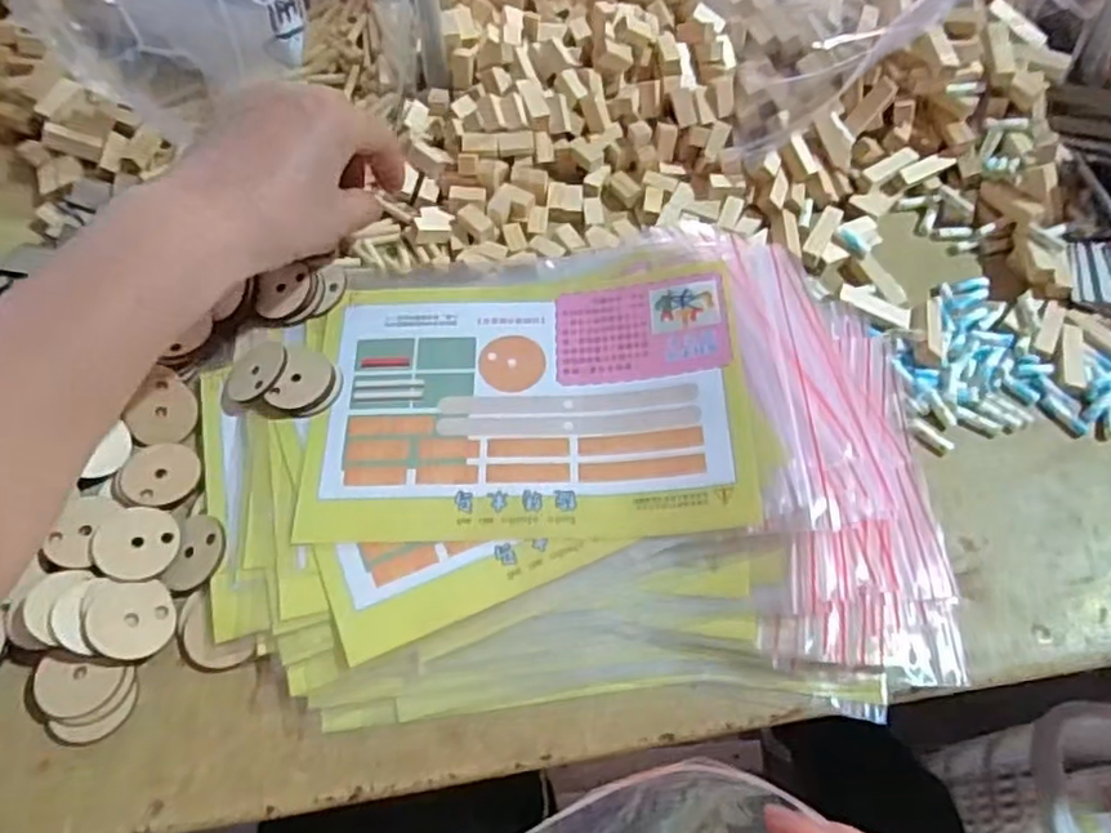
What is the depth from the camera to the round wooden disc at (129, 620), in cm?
33.7
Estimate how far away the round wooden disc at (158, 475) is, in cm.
37.1
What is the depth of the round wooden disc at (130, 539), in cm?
35.3
